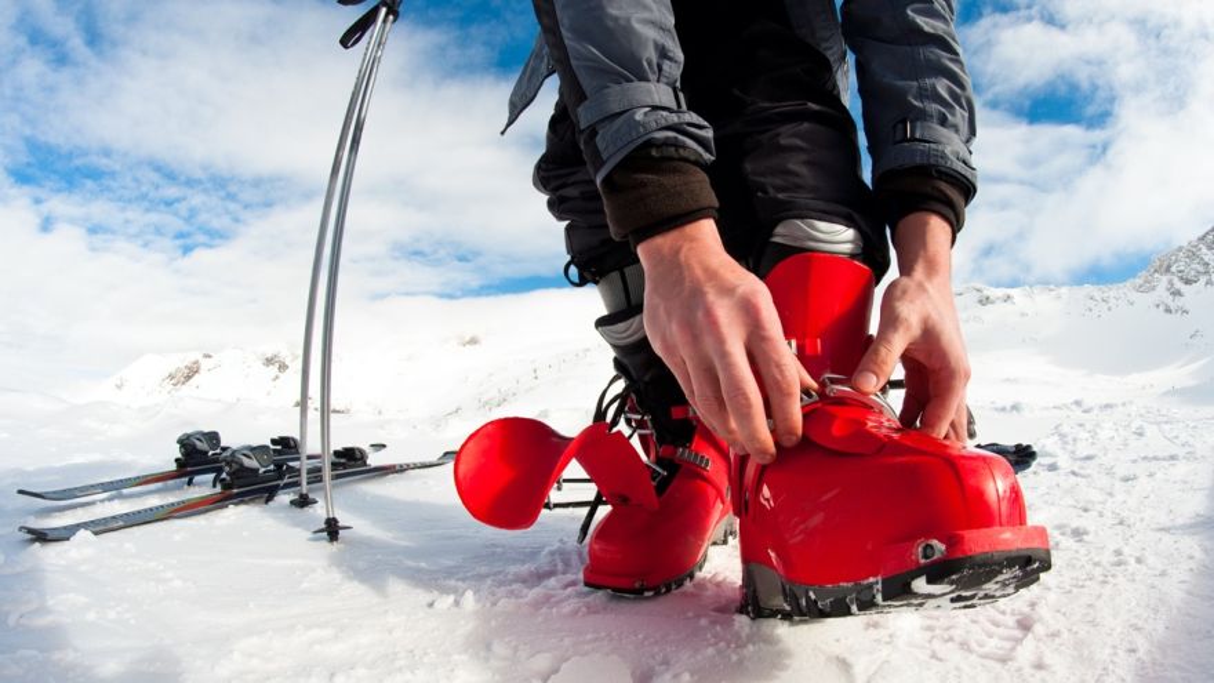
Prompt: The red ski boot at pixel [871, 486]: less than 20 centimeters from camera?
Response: no

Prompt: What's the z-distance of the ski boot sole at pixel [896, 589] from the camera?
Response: 53.6 centimeters from the camera.

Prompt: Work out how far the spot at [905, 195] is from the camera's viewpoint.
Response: Depth: 78.3 centimeters.

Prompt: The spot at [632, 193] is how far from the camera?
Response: 64.4 centimeters or so.

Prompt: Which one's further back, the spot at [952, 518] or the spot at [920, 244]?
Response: That's the spot at [920, 244].

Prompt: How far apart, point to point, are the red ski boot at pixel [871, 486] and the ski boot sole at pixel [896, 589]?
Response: Estimated: 7.2 centimeters.

